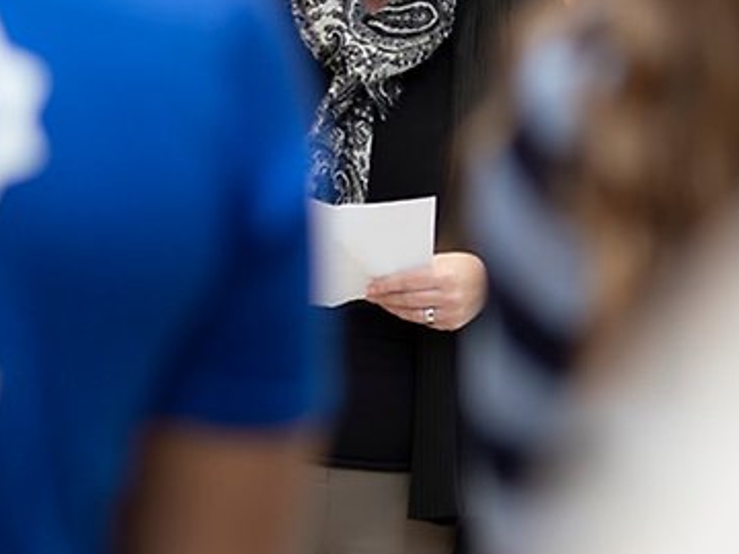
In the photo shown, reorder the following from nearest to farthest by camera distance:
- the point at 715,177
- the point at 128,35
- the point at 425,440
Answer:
the point at 715,177
the point at 128,35
the point at 425,440

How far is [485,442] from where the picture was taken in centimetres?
209

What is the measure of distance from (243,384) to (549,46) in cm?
43

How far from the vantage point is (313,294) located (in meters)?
2.46

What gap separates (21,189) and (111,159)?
0.04 m

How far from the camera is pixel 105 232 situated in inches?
88.7

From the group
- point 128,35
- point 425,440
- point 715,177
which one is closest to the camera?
point 715,177

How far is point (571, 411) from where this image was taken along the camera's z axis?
181 cm

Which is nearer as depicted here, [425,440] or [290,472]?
[290,472]

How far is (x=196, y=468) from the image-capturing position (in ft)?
8.04

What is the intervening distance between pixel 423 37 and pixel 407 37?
0.02 metres

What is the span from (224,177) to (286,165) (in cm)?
5

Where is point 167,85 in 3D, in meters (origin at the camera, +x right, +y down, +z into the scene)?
(-0.09, -0.08, 2.27)

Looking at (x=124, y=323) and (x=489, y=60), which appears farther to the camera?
(x=489, y=60)

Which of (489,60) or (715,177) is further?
(489,60)

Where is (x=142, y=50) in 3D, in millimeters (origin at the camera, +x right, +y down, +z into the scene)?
(-98, -98, 2265)

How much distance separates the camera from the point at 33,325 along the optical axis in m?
2.25

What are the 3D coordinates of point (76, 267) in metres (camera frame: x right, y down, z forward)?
(-0.13, 0.00, 2.25)

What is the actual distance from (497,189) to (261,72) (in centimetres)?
28

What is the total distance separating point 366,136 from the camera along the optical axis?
21.1 ft

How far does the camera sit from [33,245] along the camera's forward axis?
7.32 feet

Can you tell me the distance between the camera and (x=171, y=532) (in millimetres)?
2468

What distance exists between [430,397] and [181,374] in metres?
3.87
